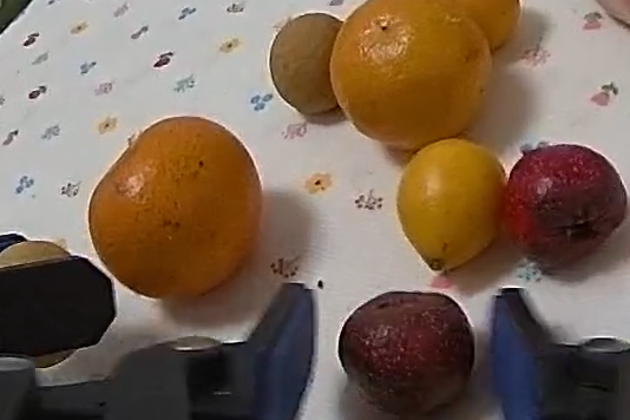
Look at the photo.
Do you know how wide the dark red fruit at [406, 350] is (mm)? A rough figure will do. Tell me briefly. Something like 25 millimeters.
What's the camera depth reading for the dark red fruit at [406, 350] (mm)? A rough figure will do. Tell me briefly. It's roughly 156 millimeters from the lens.
